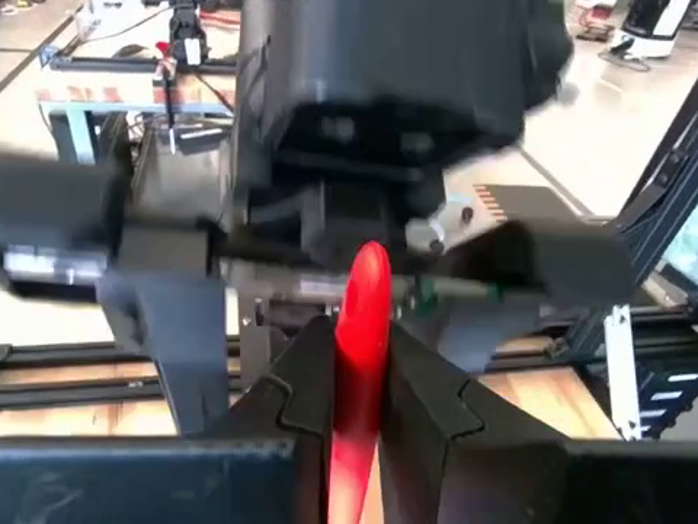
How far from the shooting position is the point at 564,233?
0.476 feet

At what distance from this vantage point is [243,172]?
0.433 ft

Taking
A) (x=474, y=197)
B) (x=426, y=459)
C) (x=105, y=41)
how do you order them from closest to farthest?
(x=426, y=459) → (x=105, y=41) → (x=474, y=197)

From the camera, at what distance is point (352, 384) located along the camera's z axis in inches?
3.49

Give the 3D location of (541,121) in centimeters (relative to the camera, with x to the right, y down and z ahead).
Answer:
(136.9, -100.3, 348.0)

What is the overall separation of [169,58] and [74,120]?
12.95 inches

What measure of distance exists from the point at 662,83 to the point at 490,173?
2.489 metres

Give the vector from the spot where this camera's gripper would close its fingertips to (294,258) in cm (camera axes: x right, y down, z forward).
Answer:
(-1.8, -2.1, 2.7)

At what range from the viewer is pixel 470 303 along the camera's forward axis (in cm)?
13.1

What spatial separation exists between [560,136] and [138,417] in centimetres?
341.8

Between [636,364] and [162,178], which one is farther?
[162,178]

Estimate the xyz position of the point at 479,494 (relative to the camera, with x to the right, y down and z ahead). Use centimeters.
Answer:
(1.6, 2.8, 5.8)

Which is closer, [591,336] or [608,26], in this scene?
[591,336]

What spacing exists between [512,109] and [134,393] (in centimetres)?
50.7

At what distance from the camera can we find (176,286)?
0.109m

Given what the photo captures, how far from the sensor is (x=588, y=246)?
0.146 m

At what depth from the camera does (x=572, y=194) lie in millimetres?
2700

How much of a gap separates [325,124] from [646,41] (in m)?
4.867

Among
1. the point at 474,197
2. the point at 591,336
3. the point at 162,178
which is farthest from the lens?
the point at 474,197

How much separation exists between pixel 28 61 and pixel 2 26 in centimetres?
98.8

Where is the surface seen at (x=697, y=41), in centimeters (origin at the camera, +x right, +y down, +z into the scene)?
(320.0, -203.3, 459.3)

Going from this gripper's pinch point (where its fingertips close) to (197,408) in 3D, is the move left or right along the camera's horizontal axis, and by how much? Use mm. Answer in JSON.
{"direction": "left", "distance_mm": 41}

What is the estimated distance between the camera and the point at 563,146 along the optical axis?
3179mm

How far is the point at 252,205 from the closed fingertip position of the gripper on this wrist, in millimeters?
53

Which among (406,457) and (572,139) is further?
(572,139)

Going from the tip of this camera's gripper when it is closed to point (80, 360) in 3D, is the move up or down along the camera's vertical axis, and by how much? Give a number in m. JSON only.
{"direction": "down", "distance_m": 0.092}

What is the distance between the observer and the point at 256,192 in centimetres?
13.2
